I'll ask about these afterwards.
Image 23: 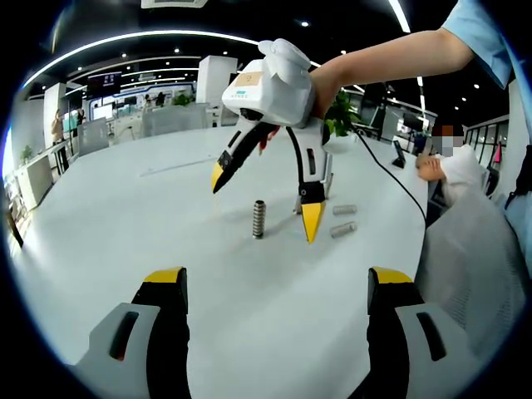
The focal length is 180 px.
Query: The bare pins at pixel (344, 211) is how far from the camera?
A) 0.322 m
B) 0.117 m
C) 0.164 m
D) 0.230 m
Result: A
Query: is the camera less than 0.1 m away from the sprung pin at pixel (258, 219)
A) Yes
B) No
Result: B
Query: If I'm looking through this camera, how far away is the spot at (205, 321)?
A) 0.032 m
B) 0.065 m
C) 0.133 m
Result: C
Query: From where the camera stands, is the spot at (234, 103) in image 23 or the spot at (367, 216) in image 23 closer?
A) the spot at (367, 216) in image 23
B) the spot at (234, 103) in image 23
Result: B
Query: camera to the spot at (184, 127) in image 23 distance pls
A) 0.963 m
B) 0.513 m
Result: A
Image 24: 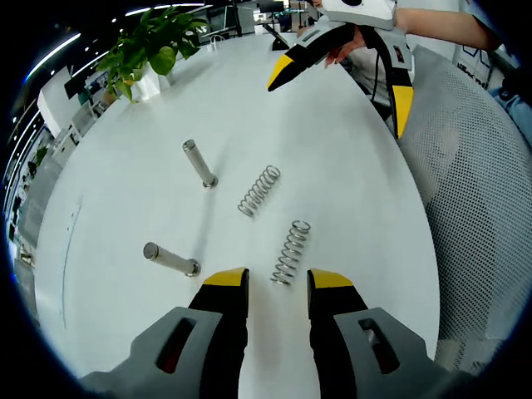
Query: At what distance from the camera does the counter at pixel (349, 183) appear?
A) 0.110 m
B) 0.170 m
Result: B
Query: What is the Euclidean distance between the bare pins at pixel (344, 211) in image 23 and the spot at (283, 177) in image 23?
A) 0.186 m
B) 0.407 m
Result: A
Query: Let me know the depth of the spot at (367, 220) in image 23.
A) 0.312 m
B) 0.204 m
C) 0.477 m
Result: A
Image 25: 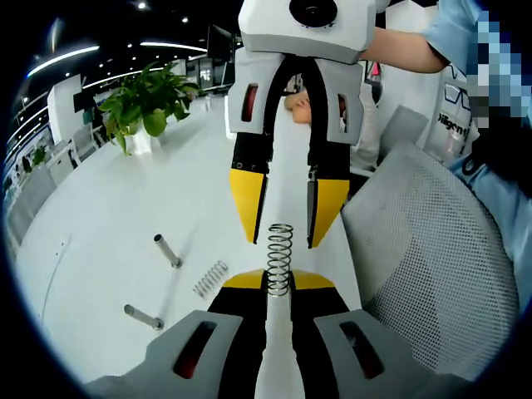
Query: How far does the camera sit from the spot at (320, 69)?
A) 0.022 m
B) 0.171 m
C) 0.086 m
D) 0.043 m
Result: C
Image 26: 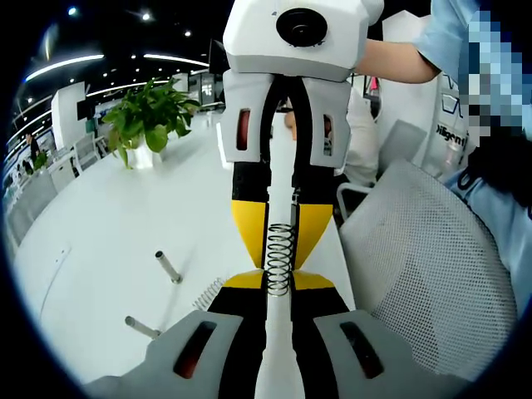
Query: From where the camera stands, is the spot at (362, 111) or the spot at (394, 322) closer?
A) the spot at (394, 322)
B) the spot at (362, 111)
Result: A
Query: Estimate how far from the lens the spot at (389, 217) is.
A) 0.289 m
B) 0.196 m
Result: B
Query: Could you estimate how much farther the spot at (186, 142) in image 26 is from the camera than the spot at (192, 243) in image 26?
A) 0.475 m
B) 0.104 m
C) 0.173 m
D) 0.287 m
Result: A
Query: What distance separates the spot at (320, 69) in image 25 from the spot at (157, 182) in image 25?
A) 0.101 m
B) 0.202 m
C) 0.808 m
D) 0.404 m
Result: D
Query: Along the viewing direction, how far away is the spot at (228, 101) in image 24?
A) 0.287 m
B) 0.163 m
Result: A
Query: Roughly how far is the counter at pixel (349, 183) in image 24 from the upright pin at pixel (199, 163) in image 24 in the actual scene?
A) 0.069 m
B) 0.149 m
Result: B
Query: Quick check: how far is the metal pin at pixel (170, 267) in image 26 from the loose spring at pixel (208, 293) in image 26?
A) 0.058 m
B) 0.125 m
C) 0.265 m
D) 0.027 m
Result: A
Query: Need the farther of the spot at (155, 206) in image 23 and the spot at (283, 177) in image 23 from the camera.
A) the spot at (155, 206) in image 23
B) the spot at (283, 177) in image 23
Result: B
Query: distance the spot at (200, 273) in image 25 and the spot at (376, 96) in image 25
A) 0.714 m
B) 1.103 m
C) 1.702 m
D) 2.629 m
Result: D
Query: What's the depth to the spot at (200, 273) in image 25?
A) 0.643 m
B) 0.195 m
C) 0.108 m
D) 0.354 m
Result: B
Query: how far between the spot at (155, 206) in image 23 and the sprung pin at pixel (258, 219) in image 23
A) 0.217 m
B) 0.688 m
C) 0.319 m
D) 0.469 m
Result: A
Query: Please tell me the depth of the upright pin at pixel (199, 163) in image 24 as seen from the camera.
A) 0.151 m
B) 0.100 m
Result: A
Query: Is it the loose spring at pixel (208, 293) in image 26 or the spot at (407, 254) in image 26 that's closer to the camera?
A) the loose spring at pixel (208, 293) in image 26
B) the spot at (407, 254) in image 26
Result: B
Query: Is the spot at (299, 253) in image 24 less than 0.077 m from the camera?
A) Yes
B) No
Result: B
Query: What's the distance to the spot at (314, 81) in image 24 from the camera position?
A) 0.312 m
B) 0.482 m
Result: A
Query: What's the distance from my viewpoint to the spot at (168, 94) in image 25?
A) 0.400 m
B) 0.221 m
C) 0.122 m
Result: A
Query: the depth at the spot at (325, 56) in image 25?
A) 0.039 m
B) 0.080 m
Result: B
